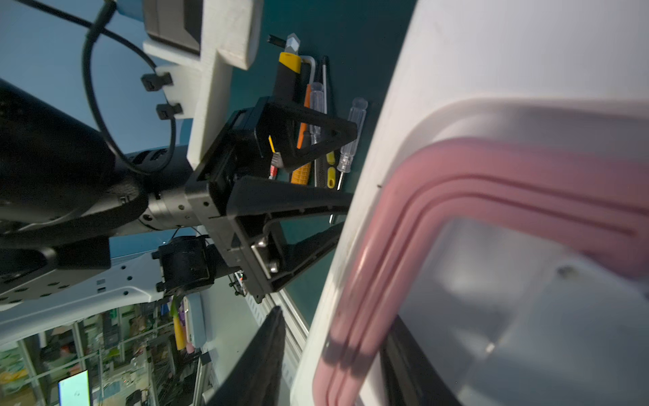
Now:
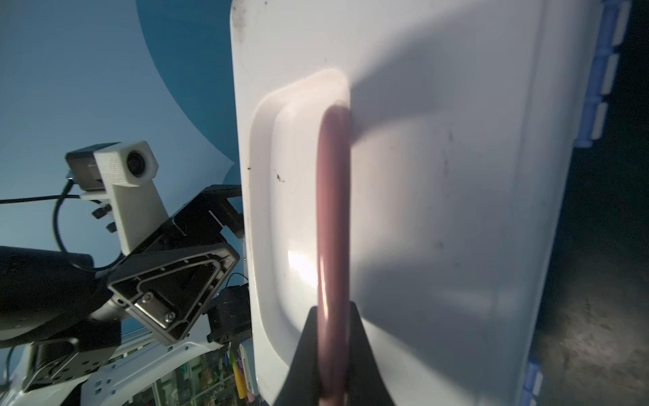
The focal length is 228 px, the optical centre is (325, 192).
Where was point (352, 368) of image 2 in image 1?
on the gripper
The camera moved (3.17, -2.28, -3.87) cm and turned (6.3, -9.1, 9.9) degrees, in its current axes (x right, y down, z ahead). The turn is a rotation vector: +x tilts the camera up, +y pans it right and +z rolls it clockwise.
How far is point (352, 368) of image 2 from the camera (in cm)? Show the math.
Same point in image 1: it moves with the camera, so can't triangulate
Depth: about 6.4 cm
